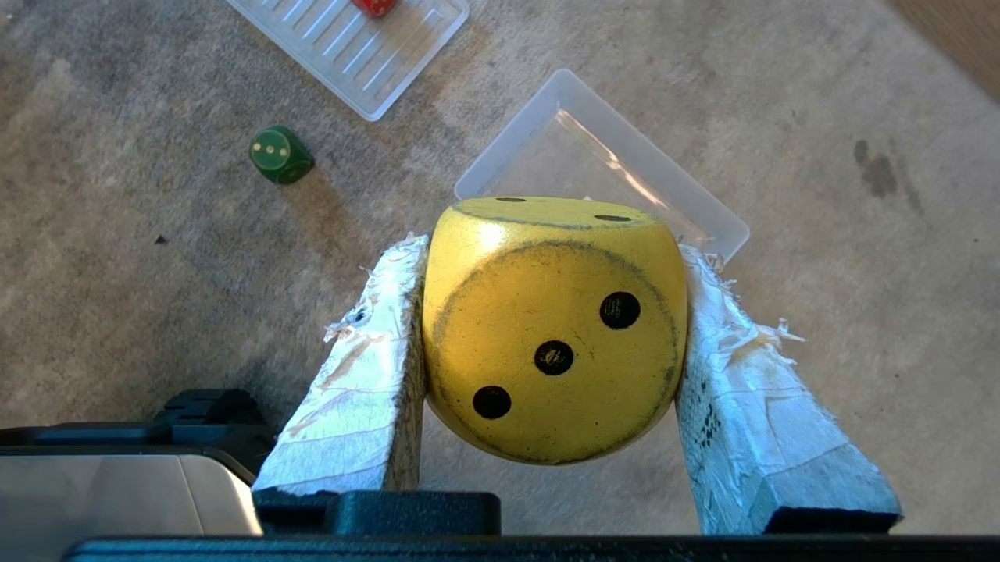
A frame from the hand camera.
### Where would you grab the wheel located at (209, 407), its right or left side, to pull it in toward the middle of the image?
right

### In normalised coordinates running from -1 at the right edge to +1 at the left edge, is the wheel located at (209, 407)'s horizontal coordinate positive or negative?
positive

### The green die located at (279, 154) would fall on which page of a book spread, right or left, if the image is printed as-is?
left

